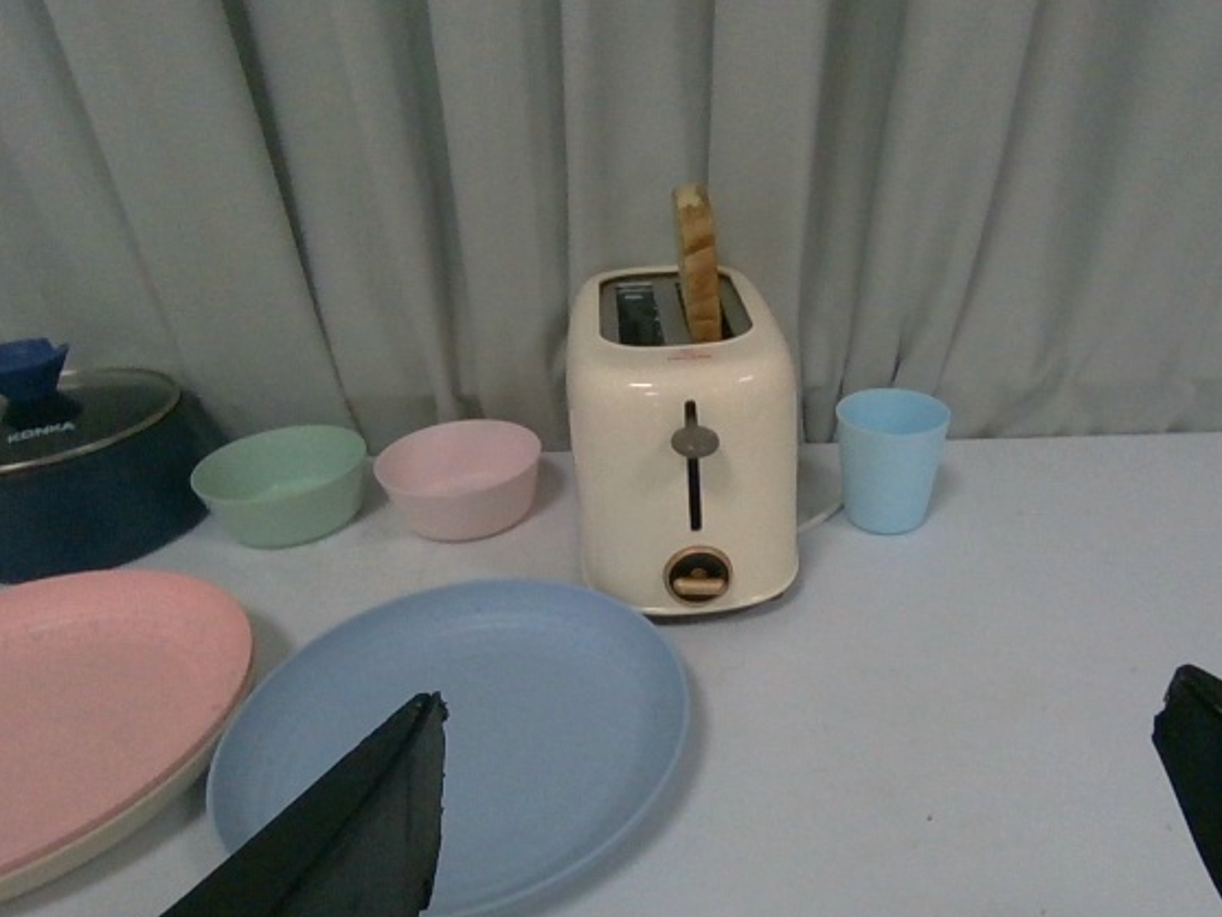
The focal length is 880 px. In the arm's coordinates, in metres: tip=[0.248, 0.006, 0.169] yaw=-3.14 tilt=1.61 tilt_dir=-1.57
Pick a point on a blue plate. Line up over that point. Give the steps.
Blue plate: pixel (466, 733)
Going straight down, the gripper lands: below the picture
Error right in the picture ≈ -0.137 m
Error up in the picture ≈ 0.266 m
Picture right, in the arm's axes = (cos(yaw), sin(yaw)) = (cos(-3.14), sin(-3.14)) = (-1.000, -0.002)
Picture up, in the arm's axes = (-sin(yaw), cos(yaw)) = (0.002, -1.000)
Move = error right * picture right + error up * picture up = -0.137 * (-1.000, -0.002) + 0.266 * (0.002, -1.000) = (0.138, -0.266) m
New position = tip + move = (0.248, 0.006) + (0.138, -0.266) = (0.386, -0.260) m
Length of the move = sqrt(0.138^2 + (-0.266)^2) = 0.300 m
Already lined up (within 0.02 m)? 0.300 >= 0.02, so no
